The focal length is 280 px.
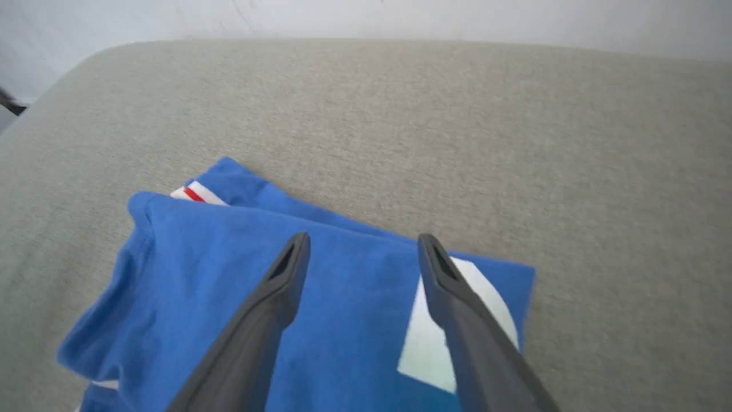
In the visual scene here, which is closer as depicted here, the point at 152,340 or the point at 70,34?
the point at 152,340

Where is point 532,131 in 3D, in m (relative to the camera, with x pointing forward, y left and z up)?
(0.212, -0.128, 0.055)

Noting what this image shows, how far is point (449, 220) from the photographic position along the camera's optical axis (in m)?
0.18

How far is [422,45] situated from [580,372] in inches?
12.44

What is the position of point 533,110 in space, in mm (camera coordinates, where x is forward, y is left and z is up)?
(226, -138, 76)

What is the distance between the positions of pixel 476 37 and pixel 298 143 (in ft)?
1.12

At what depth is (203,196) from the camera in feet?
0.64

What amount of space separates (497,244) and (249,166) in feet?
0.66

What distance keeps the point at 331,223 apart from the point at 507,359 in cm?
13.6

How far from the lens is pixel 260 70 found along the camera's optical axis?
328 millimetres

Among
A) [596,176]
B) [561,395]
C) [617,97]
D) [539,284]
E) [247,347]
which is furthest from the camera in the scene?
[617,97]

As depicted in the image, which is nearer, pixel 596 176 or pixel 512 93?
pixel 596 176

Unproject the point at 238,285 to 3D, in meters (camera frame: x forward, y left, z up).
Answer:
(0.144, 0.064, -0.042)

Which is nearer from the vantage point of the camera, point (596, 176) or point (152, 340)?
point (152, 340)

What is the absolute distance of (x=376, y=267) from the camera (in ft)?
0.50

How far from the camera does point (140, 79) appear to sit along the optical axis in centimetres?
37.1

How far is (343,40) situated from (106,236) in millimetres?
315

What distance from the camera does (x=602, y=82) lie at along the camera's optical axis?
23.7 cm

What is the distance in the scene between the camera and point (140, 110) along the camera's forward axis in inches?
12.55

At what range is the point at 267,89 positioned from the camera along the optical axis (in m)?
0.30

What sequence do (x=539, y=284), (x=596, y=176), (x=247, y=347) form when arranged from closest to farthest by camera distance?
(x=247, y=347)
(x=539, y=284)
(x=596, y=176)

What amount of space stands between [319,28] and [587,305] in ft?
1.74

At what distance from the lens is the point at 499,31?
0.40m
